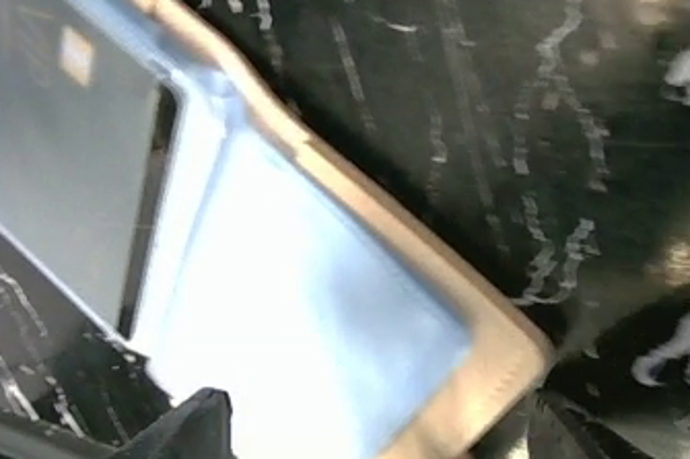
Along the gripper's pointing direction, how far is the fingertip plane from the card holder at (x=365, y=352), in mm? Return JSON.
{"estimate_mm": 15}
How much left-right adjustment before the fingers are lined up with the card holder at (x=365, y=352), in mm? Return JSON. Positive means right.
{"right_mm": -4}
